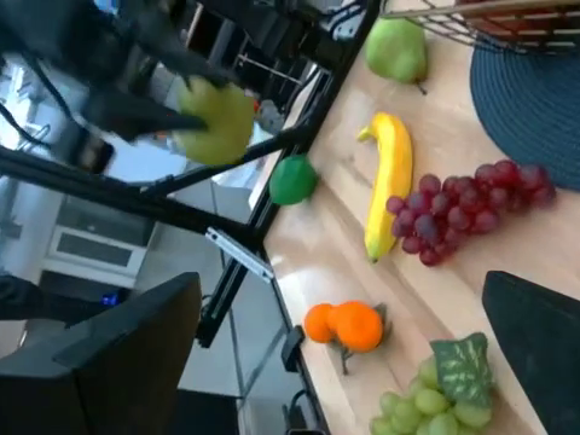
<question>Swiping the banana away from the gripper: left or right, from the camera's view?
[A] right [B] left</question>
<answer>A</answer>
<question>Which side edge of the image, right or left, would the banana reach if pushed sideways along the longest route out?
[A] right [B] left</question>
<answer>B</answer>
